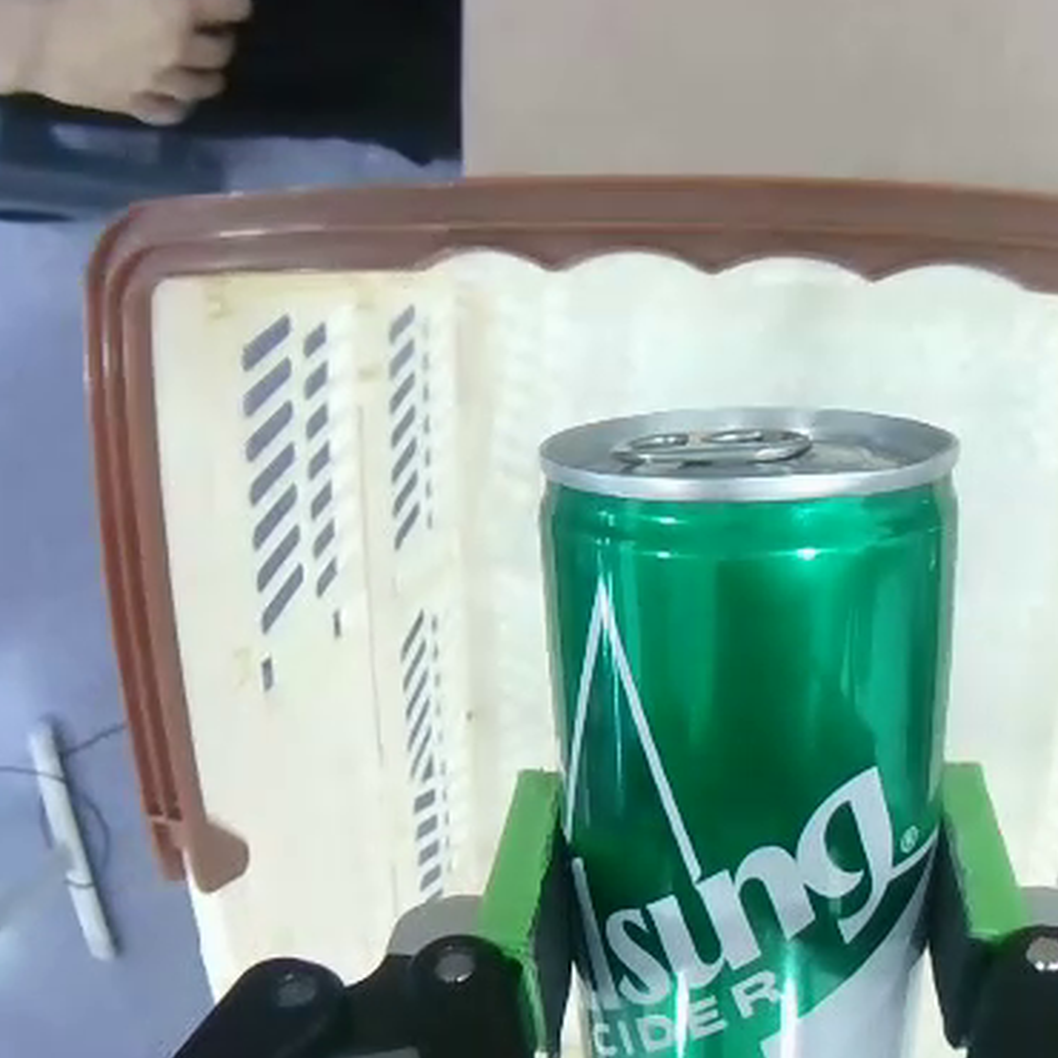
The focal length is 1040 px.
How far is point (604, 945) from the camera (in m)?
0.123
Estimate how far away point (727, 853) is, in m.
0.112
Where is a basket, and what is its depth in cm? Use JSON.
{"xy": [330, 373], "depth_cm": 27.9}
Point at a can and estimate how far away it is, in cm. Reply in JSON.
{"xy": [744, 559], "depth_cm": 10.6}
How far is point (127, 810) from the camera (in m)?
1.527
